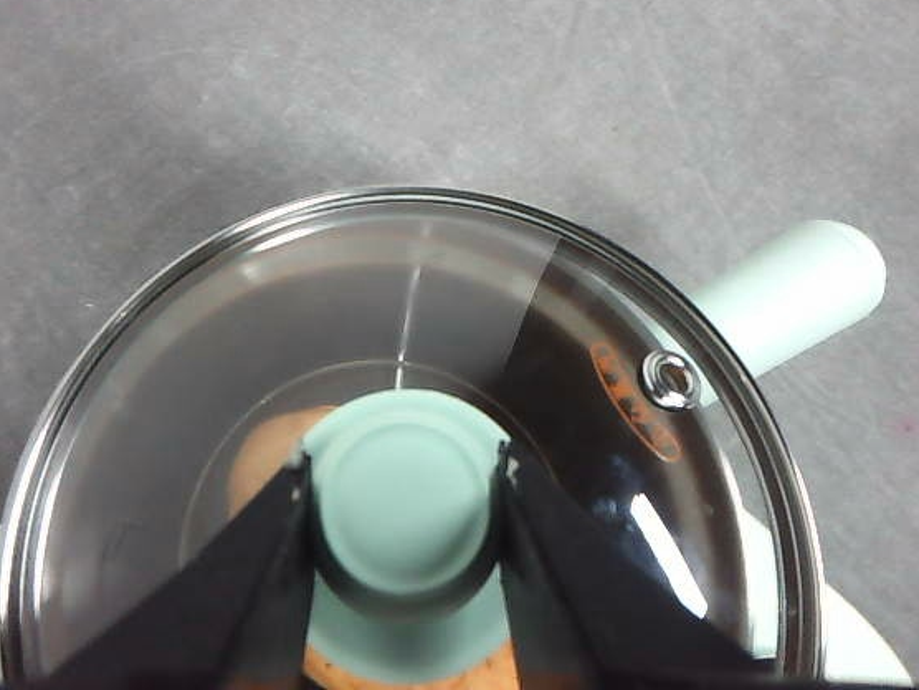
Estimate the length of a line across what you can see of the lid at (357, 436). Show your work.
Real size ≈ 15.0 cm
Edge pixels: (33, 436), (779, 436)
Size in pixels = 779 − 33 = 746 px
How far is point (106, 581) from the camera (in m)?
0.156
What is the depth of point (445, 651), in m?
0.115
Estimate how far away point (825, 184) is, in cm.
35.7
